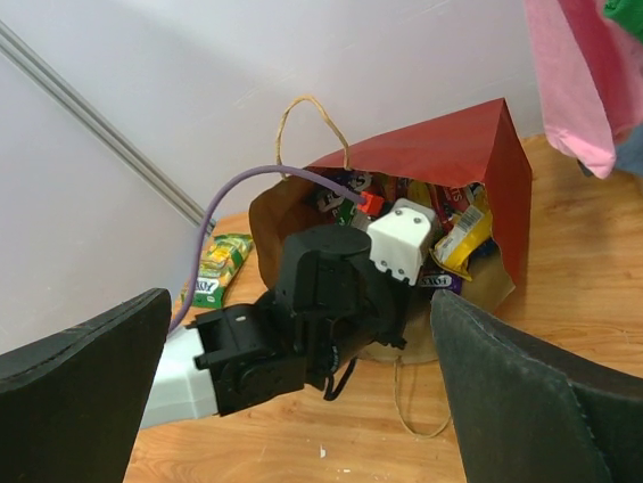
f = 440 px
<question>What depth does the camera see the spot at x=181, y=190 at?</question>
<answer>1.029 m</answer>
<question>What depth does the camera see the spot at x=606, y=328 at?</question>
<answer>0.430 m</answer>
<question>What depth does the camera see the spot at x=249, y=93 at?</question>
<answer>0.748 m</answer>
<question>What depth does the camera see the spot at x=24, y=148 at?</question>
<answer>0.797 m</answer>
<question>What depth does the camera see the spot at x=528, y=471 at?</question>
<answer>0.083 m</answer>
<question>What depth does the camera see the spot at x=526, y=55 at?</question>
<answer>0.563 m</answer>
